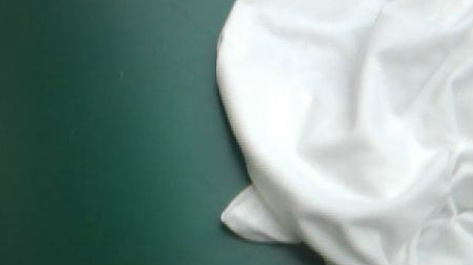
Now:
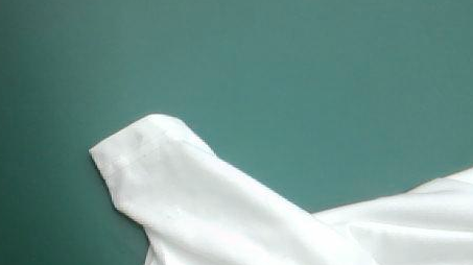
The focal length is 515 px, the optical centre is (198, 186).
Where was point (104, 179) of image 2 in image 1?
out of view
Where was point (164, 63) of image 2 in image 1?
out of view
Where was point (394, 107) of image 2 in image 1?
out of view
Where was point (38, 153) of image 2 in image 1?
out of view
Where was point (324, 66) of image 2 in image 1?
out of view
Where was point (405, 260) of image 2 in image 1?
[369, 3]
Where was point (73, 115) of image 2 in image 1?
out of view
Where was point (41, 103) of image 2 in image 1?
out of view
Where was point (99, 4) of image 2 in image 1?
out of view
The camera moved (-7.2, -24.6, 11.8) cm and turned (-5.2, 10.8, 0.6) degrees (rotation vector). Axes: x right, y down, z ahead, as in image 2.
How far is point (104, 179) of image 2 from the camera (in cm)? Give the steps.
Match in image 1: out of view, so can't triangulate
Estimated depth ≈ 31.0 cm
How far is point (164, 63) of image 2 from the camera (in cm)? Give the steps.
Match in image 1: out of view, so can't triangulate
Estimated depth ≈ 33.4 cm
